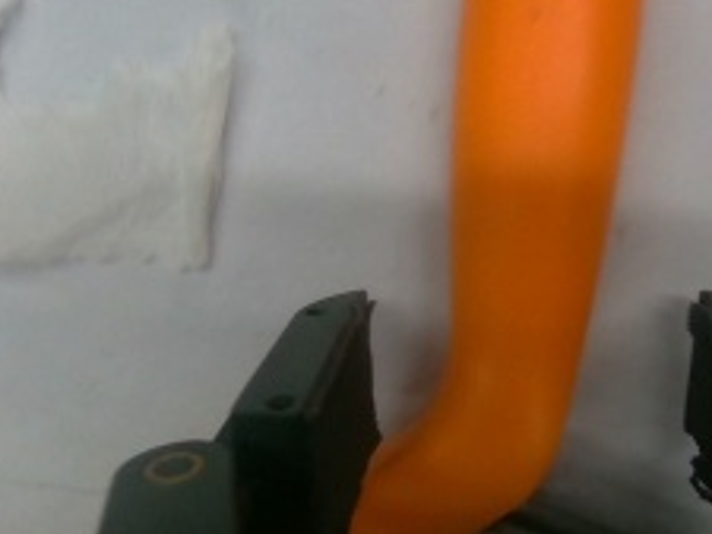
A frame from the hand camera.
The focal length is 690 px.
The distance of the spot at pixel (14, 456) from the orange handle at (536, 197) is about 10.1 cm.
The orange handle at (536, 197) has a depth from the camera of 9.2 cm.
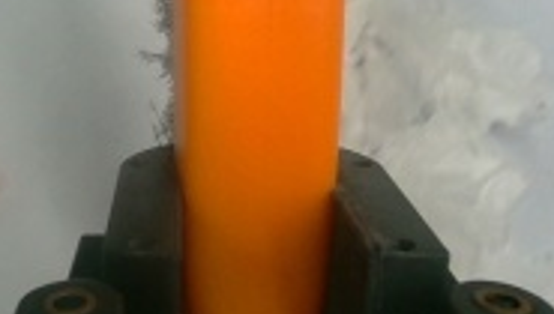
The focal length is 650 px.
The distance of the handle at (259, 106) from the spot at pixel (279, 133) is about 0.5 cm.
The handle at (259, 106) has a depth from the camera of 8.7 cm.
